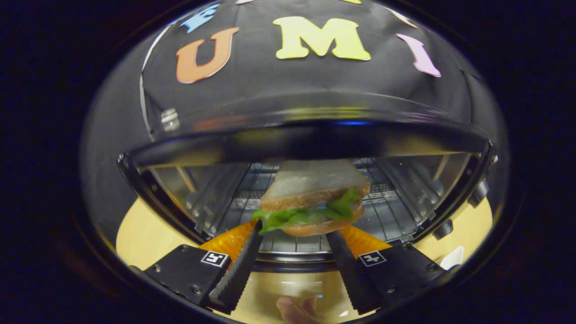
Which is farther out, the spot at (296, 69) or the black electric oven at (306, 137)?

The spot at (296, 69).

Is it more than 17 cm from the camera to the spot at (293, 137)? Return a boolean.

False

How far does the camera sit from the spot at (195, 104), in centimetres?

45.1 cm.

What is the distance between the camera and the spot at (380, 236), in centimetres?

17.4 cm.

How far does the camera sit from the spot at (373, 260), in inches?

2.4 in.

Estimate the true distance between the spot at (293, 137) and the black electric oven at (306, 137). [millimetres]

6 mm.

